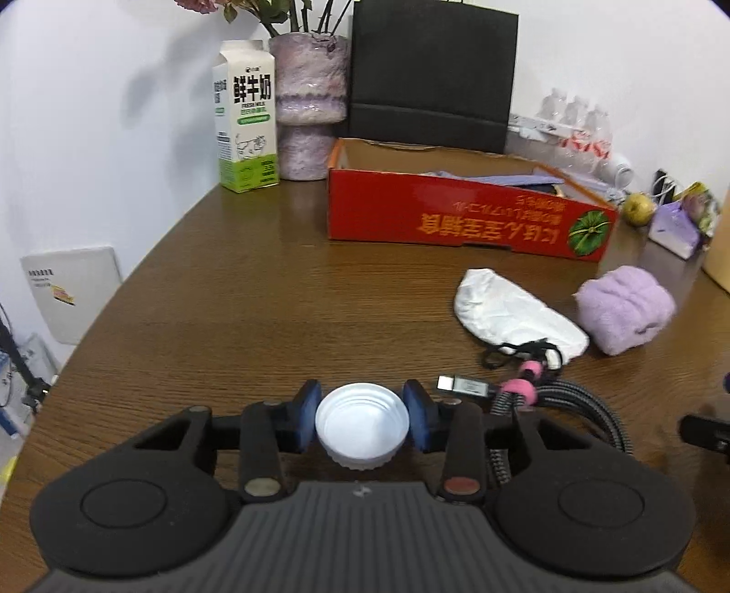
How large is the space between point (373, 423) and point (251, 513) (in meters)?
0.086

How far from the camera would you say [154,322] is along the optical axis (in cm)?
21.1

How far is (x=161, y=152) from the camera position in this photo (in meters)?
0.544

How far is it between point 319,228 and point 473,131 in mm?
313

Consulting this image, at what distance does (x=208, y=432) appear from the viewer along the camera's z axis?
0.277ft

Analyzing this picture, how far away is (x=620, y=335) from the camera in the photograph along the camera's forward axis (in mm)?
182

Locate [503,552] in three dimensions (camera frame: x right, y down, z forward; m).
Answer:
(0.022, 0.040, 0.040)

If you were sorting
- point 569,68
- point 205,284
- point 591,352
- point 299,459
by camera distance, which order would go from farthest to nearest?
point 569,68 > point 205,284 > point 591,352 > point 299,459

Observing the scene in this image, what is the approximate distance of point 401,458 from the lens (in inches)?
5.46

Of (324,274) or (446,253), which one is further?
(446,253)

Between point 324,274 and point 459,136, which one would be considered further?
point 459,136

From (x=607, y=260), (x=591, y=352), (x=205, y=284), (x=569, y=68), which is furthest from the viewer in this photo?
(x=569, y=68)

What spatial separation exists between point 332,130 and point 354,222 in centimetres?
25.5

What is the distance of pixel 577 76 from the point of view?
0.488 metres

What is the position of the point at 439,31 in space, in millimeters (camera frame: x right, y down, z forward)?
(113, -406, 379)

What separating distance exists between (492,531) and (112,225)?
0.857 metres

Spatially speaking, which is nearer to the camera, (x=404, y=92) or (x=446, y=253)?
(x=446, y=253)

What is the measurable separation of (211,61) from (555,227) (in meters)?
0.618

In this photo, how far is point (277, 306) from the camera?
23.5 centimetres

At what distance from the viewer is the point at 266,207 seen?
40.1 cm

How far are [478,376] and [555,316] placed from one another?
88mm

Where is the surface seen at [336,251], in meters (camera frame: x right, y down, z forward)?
(-0.024, -0.048, 0.307)

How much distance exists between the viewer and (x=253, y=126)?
0.411m
